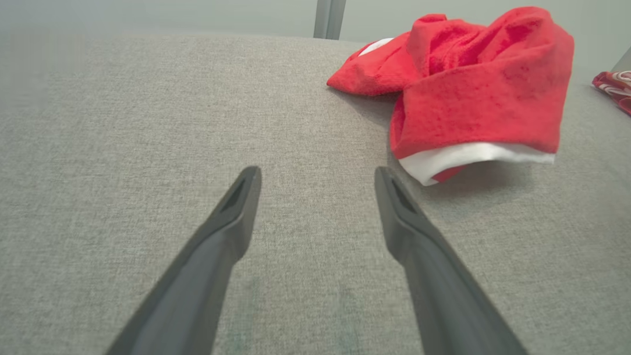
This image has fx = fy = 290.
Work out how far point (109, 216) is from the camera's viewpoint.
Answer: 0.155 m
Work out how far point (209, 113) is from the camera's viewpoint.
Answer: 0.223 m
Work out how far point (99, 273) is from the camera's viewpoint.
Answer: 0.137 m
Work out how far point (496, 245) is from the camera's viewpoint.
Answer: 0.180 m
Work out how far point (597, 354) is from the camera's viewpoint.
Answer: 0.153 m
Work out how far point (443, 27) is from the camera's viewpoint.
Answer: 0.214 m
